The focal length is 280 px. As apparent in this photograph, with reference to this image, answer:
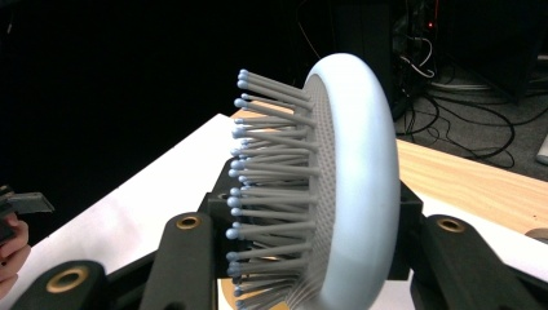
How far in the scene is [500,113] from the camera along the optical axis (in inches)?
51.21

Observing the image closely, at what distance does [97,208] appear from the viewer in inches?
19.11

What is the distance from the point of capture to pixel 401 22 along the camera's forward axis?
50.47 inches

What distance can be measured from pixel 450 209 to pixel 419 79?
4.372ft

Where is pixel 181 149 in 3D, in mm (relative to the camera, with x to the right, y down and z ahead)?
(-180, -11, 550)

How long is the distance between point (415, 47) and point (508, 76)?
1.335 feet

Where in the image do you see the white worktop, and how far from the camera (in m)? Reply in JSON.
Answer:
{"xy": [149, 194], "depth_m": 0.474}

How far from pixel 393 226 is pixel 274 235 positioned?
31 millimetres

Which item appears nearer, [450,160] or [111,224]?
[450,160]

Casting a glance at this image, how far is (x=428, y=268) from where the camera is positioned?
70mm

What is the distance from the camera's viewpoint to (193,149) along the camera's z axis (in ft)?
1.764

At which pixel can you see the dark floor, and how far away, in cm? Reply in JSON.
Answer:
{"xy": [465, 116], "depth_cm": 135.1}

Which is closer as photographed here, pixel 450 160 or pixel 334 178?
pixel 334 178

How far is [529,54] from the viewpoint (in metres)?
1.030

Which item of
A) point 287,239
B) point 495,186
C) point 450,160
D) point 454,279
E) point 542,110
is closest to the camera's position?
point 454,279

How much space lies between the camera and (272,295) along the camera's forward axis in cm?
8.1

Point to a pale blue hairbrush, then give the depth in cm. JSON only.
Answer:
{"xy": [361, 187], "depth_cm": 6.2}

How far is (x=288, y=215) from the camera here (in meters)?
0.076

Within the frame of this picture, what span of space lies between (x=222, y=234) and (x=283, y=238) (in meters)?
0.018

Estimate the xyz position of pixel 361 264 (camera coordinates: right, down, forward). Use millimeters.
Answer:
(19, 24, 62)
